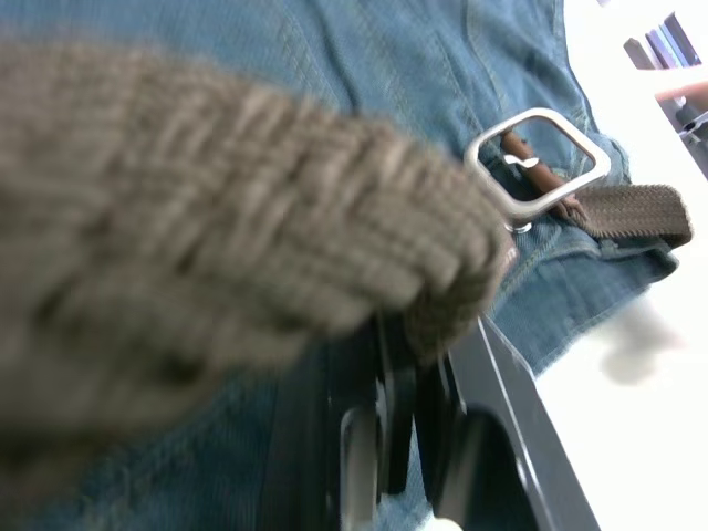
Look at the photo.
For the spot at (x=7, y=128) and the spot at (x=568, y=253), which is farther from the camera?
the spot at (x=568, y=253)
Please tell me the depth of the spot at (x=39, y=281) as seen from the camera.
approx. 61 mm
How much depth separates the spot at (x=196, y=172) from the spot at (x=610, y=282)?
approx. 131 mm
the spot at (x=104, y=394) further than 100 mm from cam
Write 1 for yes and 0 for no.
0
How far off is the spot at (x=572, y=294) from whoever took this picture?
approx. 182 mm
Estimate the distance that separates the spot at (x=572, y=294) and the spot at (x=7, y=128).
approx. 190 mm
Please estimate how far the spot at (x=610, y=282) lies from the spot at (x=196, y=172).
approx. 196 mm
